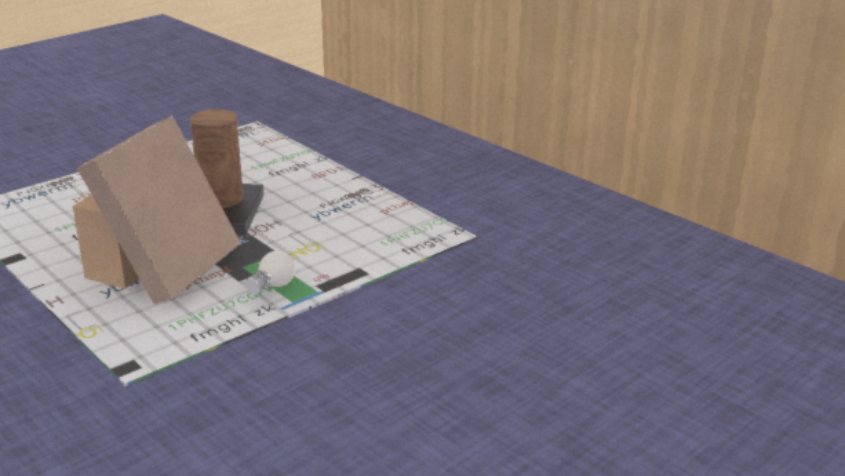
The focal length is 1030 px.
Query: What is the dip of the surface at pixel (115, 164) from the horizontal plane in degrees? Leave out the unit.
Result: 62
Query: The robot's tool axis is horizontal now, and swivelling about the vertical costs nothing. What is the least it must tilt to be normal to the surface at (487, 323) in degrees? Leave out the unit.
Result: 90
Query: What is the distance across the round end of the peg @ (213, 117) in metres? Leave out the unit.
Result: 0.034
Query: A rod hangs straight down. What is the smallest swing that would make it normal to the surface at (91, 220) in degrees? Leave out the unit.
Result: 90
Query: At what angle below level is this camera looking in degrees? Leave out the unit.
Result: 28
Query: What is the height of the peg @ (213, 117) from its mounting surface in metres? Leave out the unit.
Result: 0.065
